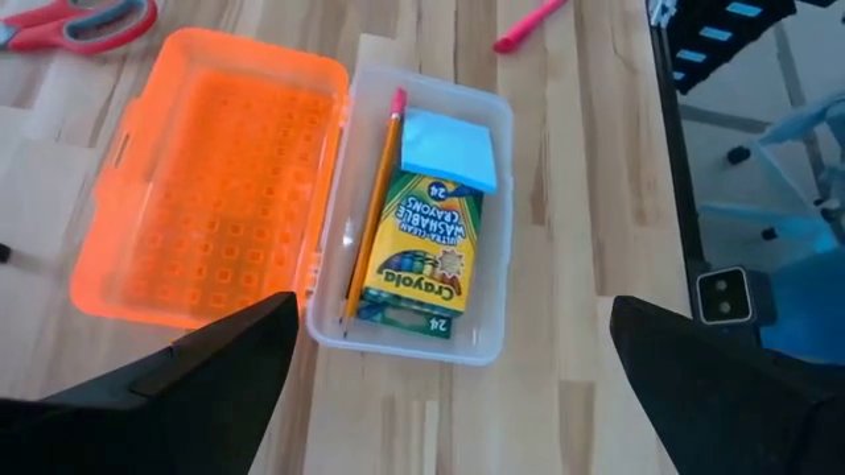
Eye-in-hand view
(1) When the gripper slides sideways to push the red-handled scissors at (60,25), which side of the gripper trails, right or left, from the camera's view?
Solution: right
(2) In the camera view, does sliding the red-handled scissors at (60,25) toward the pencil at (400,98) mean moving it right or left?
Solution: right
(3) Suppose the picture is drawn on a screen starting at its top row. Which shows up first, the red-handled scissors at (60,25) or the pencil at (400,98)?
Solution: the red-handled scissors
